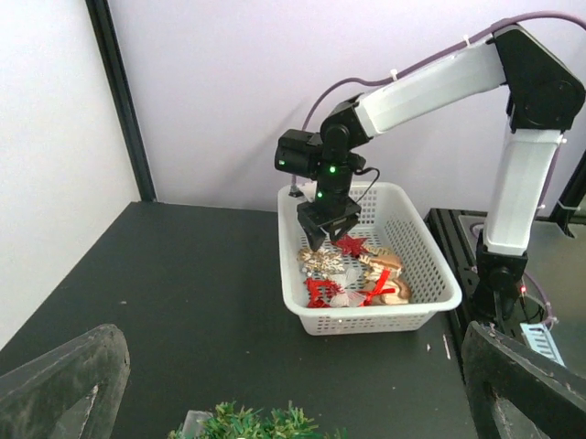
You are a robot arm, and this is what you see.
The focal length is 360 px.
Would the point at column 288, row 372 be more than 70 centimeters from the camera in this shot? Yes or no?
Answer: no
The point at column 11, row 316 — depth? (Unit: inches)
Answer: 22.5 inches from the camera.
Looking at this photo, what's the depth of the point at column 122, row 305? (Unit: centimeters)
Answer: That's 63.2 centimeters.
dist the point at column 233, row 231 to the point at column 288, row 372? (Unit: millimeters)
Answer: approx 359 millimeters
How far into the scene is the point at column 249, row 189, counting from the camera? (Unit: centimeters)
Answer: It's 91.9 centimeters away.
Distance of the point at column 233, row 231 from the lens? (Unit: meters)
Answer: 0.802 meters from the camera.
